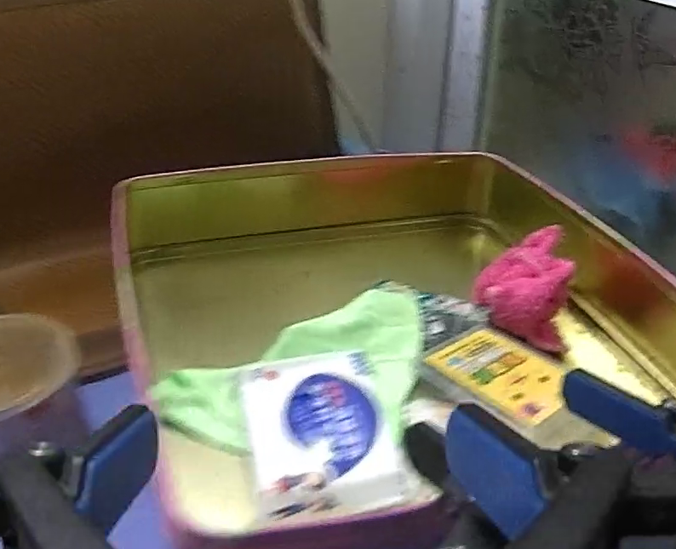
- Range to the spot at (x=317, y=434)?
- 28.6 centimetres
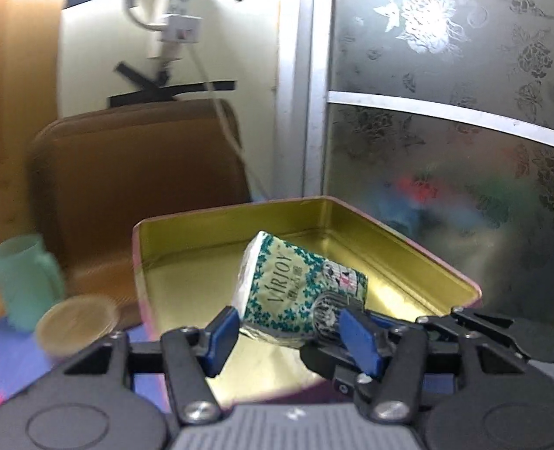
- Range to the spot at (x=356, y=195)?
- 59.8 centimetres
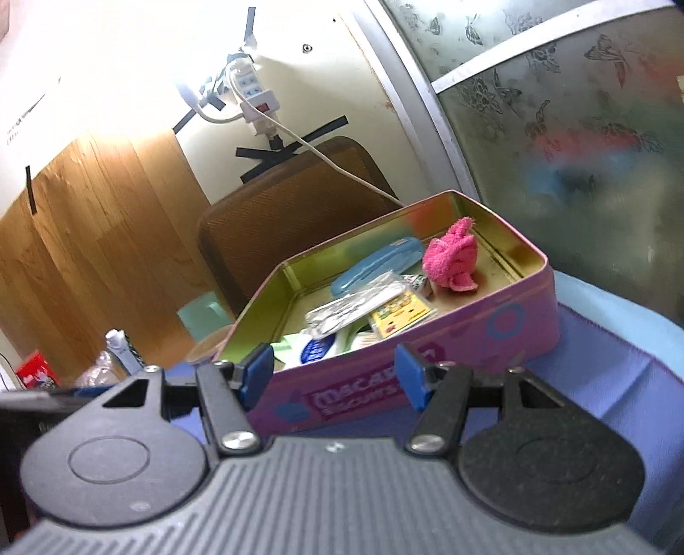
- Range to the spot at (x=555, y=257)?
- 41.2 centimetres
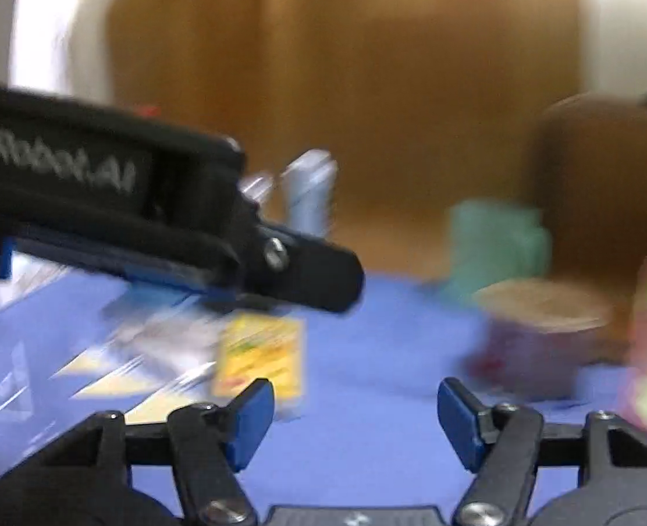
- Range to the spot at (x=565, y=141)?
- 39.2 centimetres
